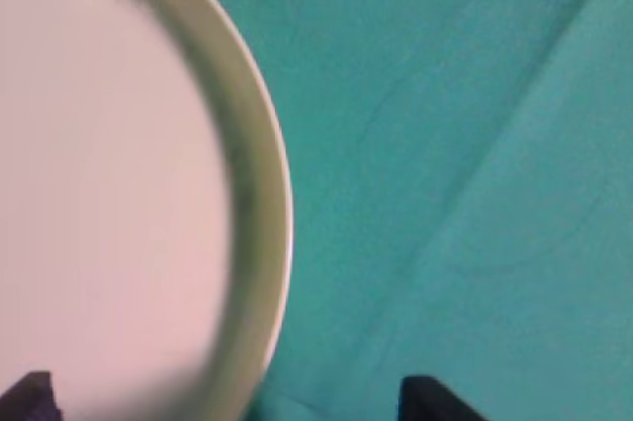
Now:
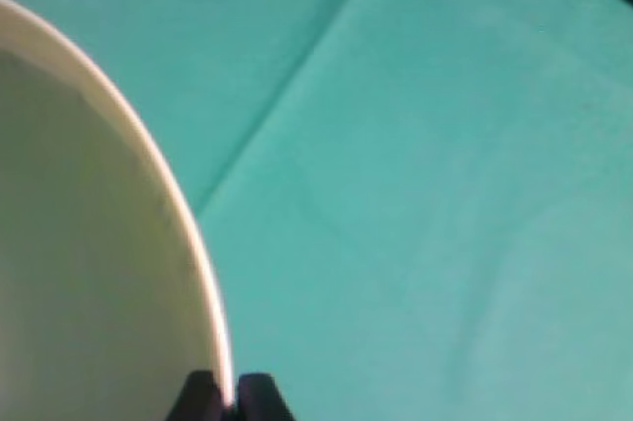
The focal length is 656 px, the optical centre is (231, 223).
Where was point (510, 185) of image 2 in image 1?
out of view
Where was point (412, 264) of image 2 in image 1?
out of view
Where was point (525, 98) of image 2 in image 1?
out of view
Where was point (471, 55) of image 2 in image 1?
out of view
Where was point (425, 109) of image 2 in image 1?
out of view
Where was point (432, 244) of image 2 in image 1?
out of view
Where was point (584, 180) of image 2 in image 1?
out of view
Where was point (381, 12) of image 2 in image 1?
out of view
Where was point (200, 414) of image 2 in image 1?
on the gripper
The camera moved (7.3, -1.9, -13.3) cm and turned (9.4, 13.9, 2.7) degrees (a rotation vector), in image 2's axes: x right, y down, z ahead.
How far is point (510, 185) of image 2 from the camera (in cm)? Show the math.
Match in image 1: out of view, so can't triangulate
Estimated depth ≈ 28.9 cm
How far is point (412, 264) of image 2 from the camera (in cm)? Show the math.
Match in image 1: out of view, so can't triangulate
Estimated depth ≈ 27.9 cm
